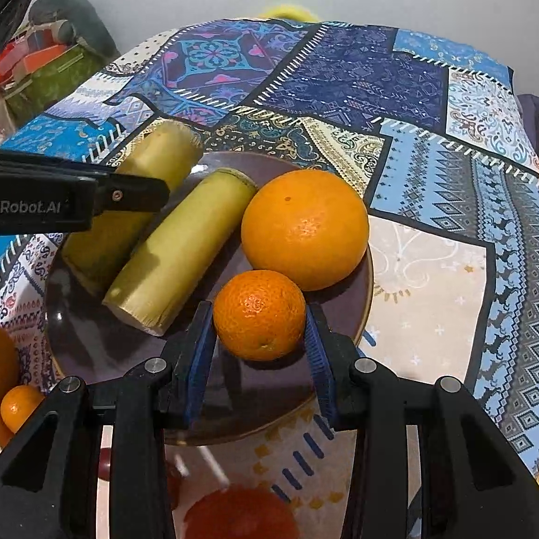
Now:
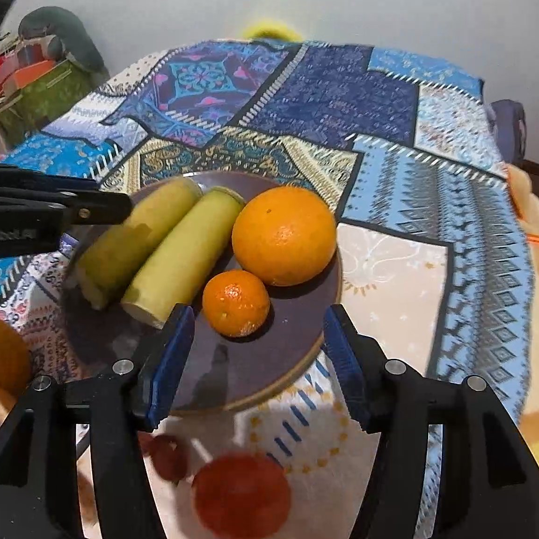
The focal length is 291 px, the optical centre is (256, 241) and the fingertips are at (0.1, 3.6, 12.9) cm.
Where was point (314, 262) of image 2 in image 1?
[343, 261]
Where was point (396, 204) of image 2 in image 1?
[430, 195]
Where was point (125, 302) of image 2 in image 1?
[109, 300]
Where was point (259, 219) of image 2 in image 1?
[277, 208]
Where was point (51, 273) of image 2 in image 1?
[41, 264]
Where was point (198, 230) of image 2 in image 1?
[199, 218]
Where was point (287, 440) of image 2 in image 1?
[296, 472]
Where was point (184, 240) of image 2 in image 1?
[182, 229]
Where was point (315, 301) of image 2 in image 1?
[340, 307]
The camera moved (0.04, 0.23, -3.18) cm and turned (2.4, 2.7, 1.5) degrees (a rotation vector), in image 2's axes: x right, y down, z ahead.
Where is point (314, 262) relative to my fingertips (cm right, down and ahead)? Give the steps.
Same point in image 1: (343, 261)
Lens distortion: too large to triangulate
Depth: about 15.8 cm
Right of the camera = (x - centre x) * depth / focal length = (314 - 256) * 15.8 / 291 = 3.1 cm
Down from the camera = (y - centre y) * depth / focal length = (262 - 241) * 15.8 / 291 = 1.1 cm
Offset = (right, down, depth) - fingertips = (3.1, 1.1, 15.8) - (0.1, 3.6, 12.9) = (3.0, -2.5, 2.9) cm
Between the fingers? no
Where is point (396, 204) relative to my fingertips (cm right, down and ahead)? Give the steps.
Same point in image 1: (430, 195)
Lens distortion: too large to triangulate
Depth: about 22.5 cm
Right of the camera: about 11.9 cm
Down from the camera: about -3.1 cm
Offset = (right, down, depth) - fingertips = (11.9, -3.1, 22.5) - (0.1, 3.6, 12.9) = (11.8, -6.7, 9.6) cm
Between the fingers? no
